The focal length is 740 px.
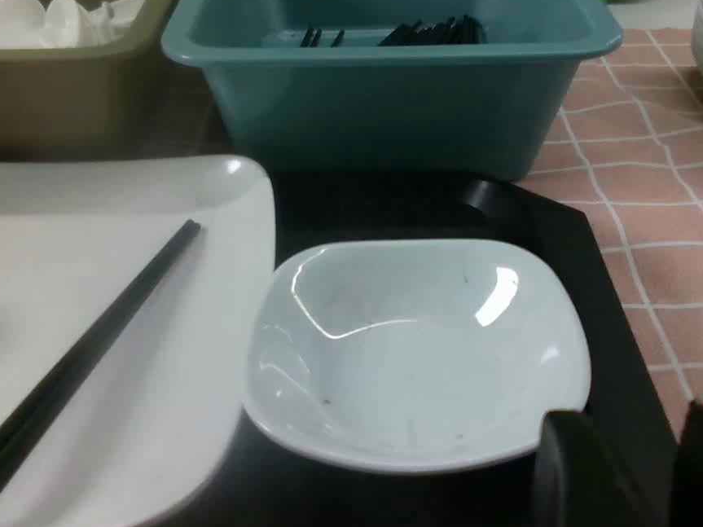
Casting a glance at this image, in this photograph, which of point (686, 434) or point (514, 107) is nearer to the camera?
point (686, 434)

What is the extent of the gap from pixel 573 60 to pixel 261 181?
6.51 inches

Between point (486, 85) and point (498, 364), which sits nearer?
point (498, 364)

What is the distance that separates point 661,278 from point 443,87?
142mm

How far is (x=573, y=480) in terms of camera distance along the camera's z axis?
0.09 meters

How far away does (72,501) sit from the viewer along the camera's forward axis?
0.867 feet

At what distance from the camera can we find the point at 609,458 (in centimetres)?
9.4

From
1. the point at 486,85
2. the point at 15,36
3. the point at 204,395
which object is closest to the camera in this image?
the point at 204,395

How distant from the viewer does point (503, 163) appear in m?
0.41

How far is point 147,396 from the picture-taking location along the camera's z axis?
30.1cm

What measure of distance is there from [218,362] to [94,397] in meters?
0.05

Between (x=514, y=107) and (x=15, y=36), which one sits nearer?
(x=514, y=107)

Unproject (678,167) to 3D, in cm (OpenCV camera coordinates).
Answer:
(19.3, -5.7, 43.4)

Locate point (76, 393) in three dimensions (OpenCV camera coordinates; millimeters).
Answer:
(-112, 53, 304)

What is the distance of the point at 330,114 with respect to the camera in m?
0.38

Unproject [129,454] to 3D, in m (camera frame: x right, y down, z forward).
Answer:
(-0.083, 0.072, 0.279)

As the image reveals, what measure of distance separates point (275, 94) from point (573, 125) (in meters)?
0.21

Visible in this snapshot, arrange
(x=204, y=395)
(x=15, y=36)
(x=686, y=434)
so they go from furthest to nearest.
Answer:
(x=15, y=36) → (x=204, y=395) → (x=686, y=434)

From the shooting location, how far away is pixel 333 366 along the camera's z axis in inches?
12.07

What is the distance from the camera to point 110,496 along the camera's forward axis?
0.26m

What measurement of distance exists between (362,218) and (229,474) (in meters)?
0.17

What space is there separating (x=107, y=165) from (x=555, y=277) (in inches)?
9.79

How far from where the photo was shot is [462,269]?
32.7cm
